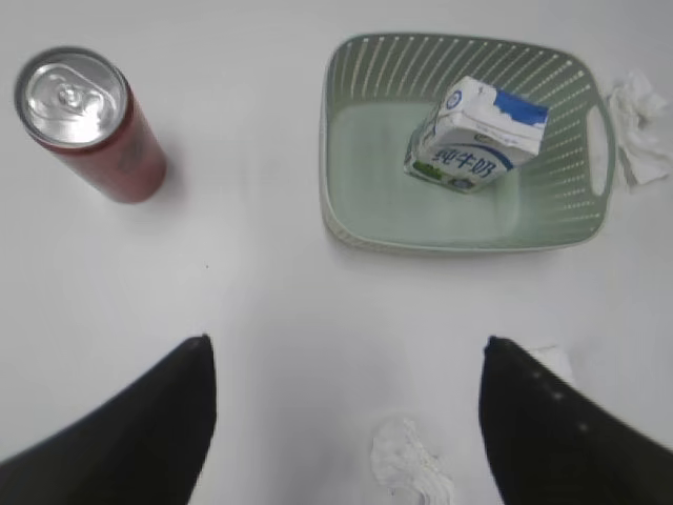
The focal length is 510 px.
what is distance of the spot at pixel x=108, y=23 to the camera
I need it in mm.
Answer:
446 mm
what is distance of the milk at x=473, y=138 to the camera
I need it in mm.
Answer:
365 mm
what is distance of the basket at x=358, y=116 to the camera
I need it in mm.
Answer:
460 mm
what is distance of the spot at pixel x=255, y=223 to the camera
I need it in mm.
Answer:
436 mm
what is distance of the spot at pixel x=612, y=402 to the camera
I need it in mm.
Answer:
456 mm
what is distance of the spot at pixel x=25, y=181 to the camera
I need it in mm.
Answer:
417 mm
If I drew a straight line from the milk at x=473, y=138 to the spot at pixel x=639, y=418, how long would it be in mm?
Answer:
299 mm
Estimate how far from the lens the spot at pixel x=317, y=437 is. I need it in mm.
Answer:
416 mm
